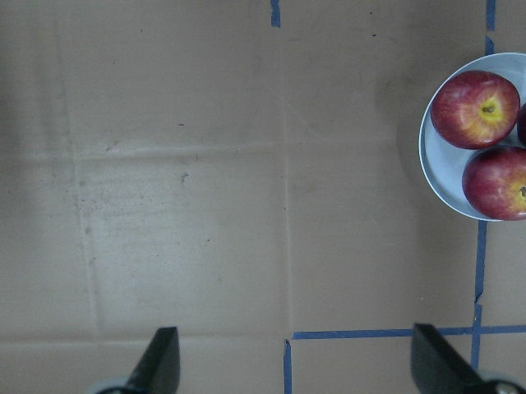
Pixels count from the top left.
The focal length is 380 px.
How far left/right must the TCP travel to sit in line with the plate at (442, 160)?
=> right by 18.6 cm
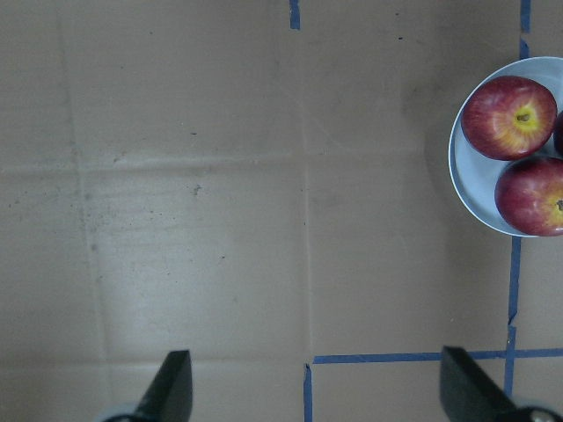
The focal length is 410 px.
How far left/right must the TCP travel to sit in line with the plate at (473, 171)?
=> right by 18.6 cm
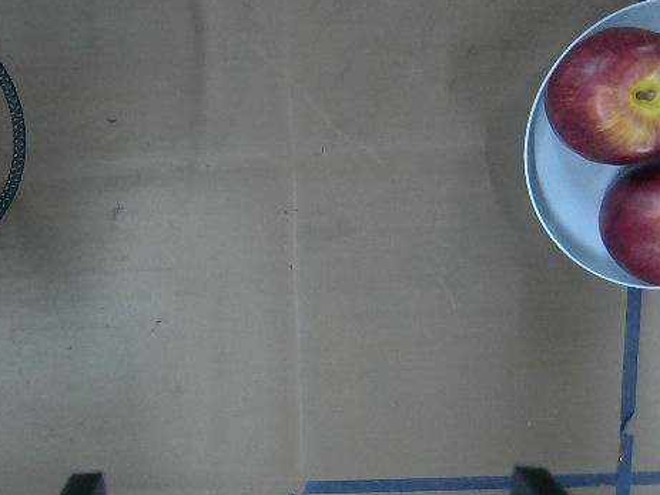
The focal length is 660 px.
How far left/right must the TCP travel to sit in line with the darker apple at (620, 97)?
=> right by 18.6 cm
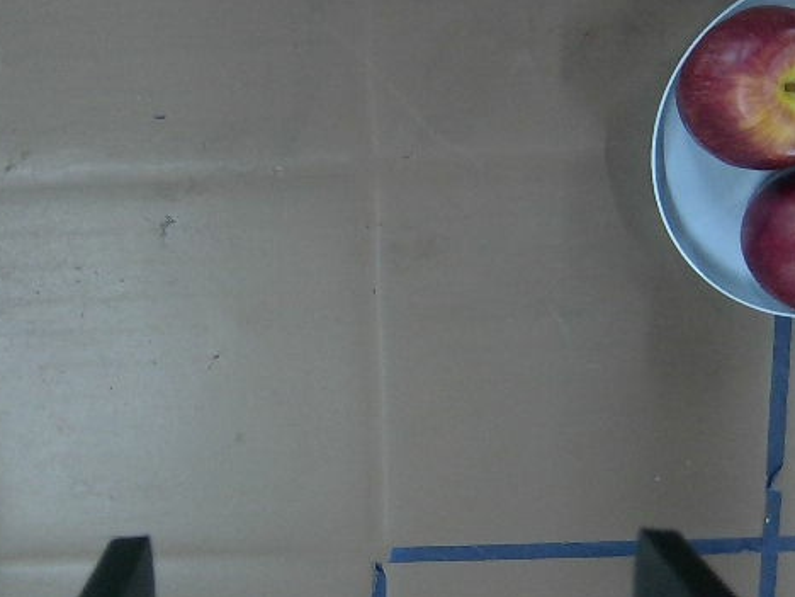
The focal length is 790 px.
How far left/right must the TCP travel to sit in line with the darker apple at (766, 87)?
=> right by 18.6 cm
